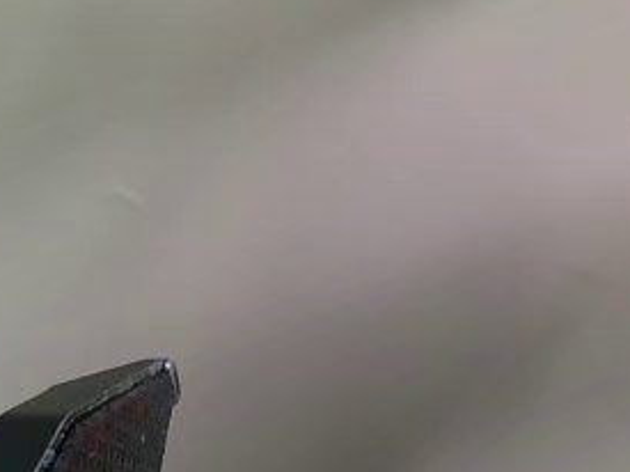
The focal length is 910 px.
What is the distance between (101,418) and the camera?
0.261 feet

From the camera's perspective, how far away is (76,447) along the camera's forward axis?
0.242 feet

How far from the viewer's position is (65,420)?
0.075m

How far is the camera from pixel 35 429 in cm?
7.4

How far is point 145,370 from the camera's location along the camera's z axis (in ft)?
0.311
